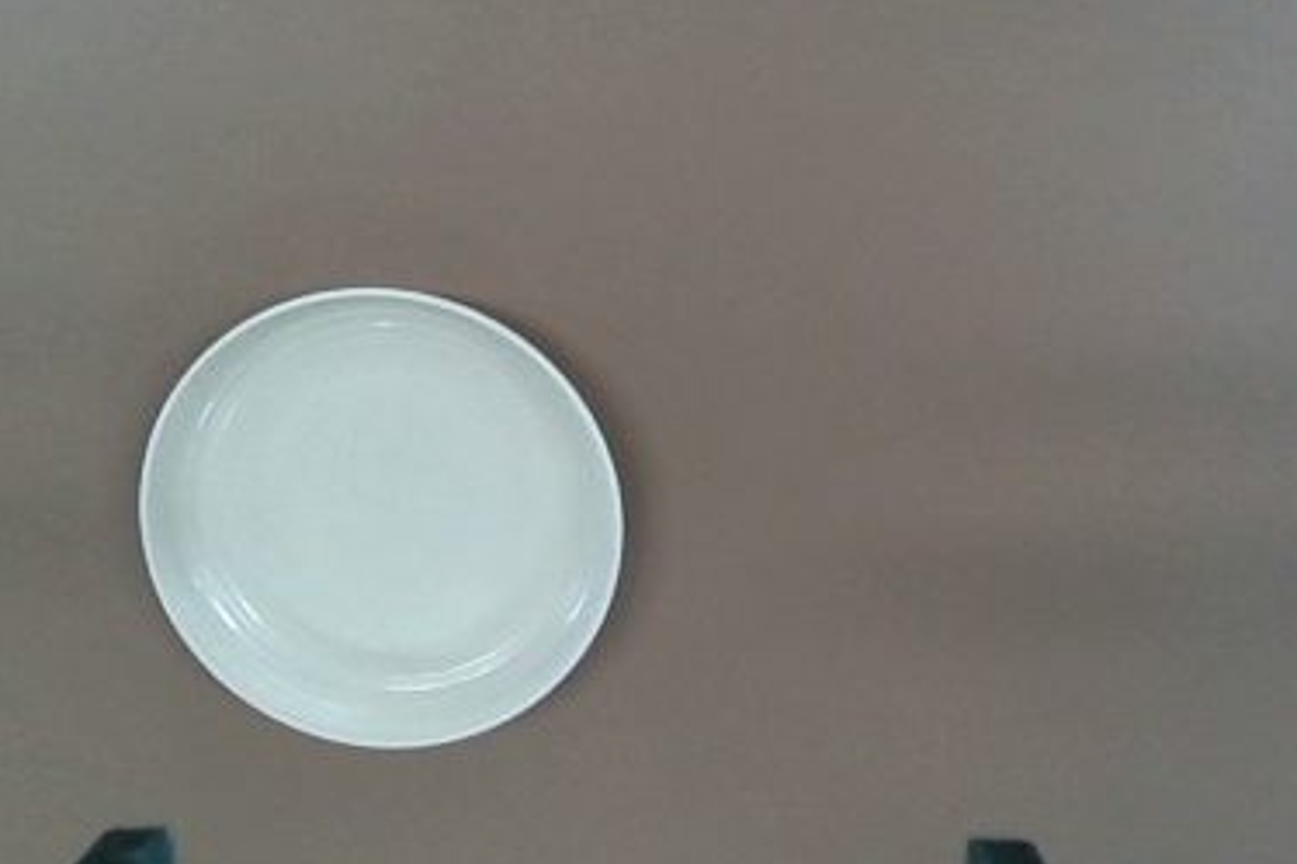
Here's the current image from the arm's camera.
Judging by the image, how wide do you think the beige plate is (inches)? 7.9 in
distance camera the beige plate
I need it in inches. 22.5 in
